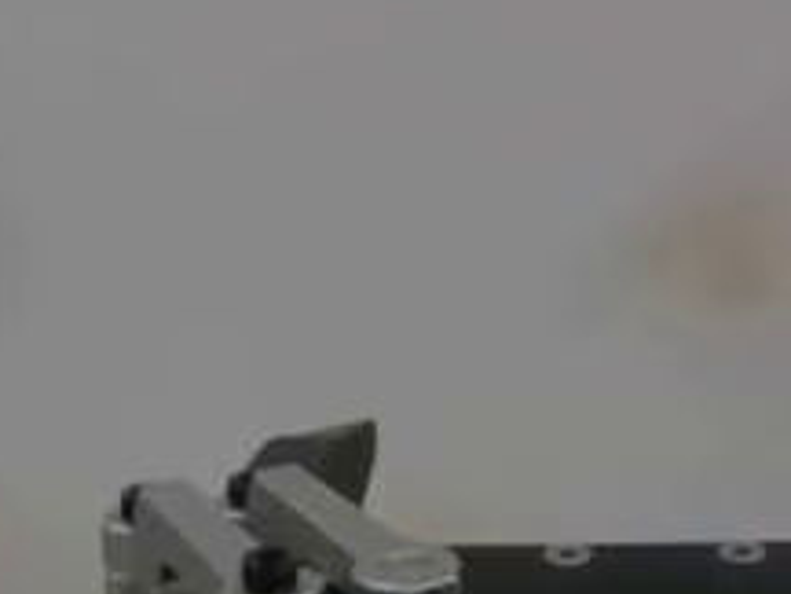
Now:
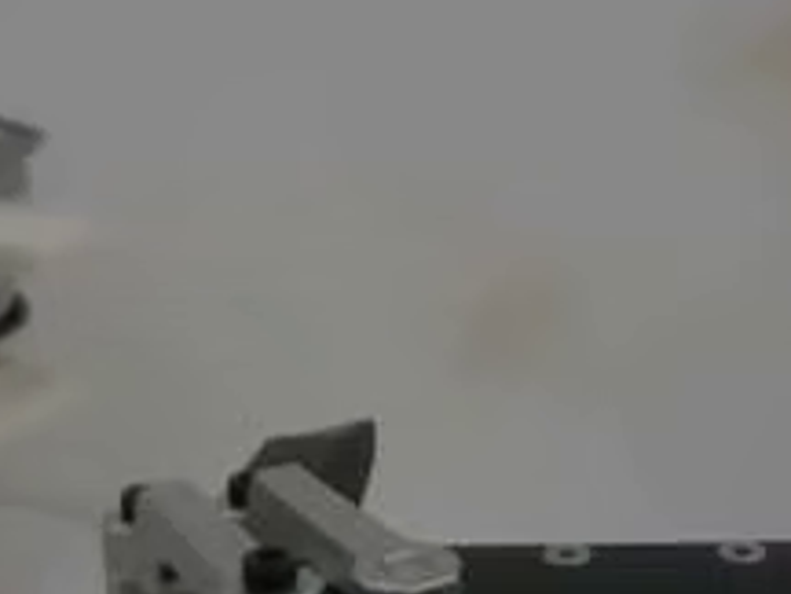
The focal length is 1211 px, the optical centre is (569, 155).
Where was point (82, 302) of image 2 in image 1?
[5, 569]
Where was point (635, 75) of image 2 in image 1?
[537, 294]
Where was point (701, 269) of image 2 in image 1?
[621, 485]
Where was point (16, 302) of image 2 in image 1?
out of view
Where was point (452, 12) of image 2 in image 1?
[353, 247]
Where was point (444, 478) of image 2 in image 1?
out of view
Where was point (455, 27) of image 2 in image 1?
[358, 262]
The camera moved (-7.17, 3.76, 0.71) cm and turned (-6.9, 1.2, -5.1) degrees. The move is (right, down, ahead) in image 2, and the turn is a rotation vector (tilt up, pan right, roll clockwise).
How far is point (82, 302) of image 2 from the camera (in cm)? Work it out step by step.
Same point in image 1: (5, 569)
Lens distortion: small
Without the rotation = (5, 569) rotated by (6.9, -1.2, 5.1) degrees = (-36, 364)
Parallax in x = -36 − 82 = -118 px
Pixels from centre = -36 − 569 = -605 px
Depth = (focal length × move right − pixels from centre × move ahead) / parallax = (1211 × (-7.17) − (-605) × 0.71) / (-118) = (-8682.87 − (-429.55)) / (-118) = -8253.32 / (-118) = 69.9 cm
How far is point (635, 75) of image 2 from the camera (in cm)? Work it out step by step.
Same point in image 1: (537, 294)
Lens distortion: small
Without the rotation = (537, 294) rotated by (6.9, -1.2, 5.1) degrees = (506, 143)
Parallax in x = 506 − 635 = -129 px
Pixels from centre = 506 − 569 = -63 px
Depth = (focal length × move right − pixels from centre × move ahead) / parallax = (1211 × (-7.17) − (-63) × 0.71) / (-129) = (-8682.87 − (-44.73)) / (-129) = -8638.14 / (-129) = 67.0 cm
